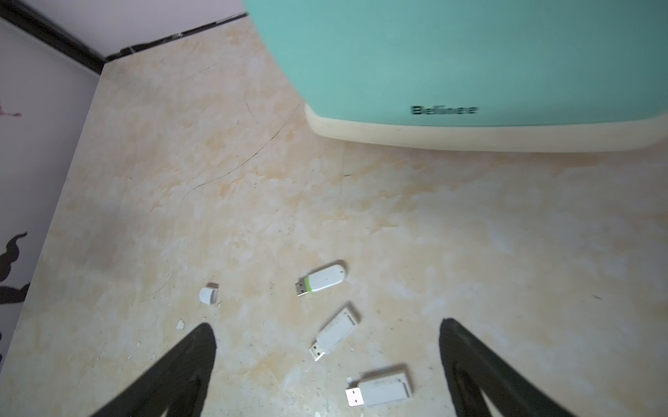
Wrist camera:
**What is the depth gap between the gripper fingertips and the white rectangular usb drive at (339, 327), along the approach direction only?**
Around 8.2 cm to go.

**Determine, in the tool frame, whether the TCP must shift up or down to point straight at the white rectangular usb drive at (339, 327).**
The gripper should go down.

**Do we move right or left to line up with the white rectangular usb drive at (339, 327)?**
I'd say right.

